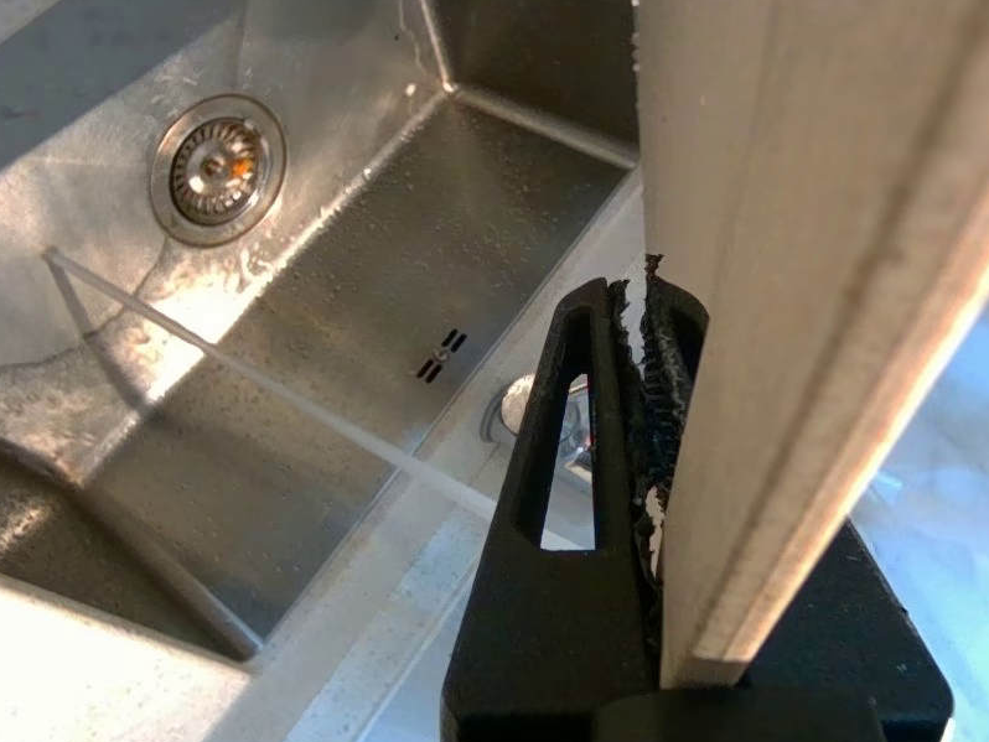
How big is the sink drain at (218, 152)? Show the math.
Real span ~ 11.1 cm
Edges: (218, 97), (218, 243)
Span in the image = 243 - 97 = 146 px
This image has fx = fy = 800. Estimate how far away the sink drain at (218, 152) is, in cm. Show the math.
Depth = focal length * real span / span in the image = 800 * 11.1 / 146 = 60.8 cm
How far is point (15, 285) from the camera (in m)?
0.496
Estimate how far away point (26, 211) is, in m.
0.481
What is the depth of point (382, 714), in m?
0.587
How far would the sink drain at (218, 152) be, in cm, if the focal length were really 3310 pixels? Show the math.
Depth = focal length * real span / span in the image = 3310 * 11.1 / 146 = 251.7 cm
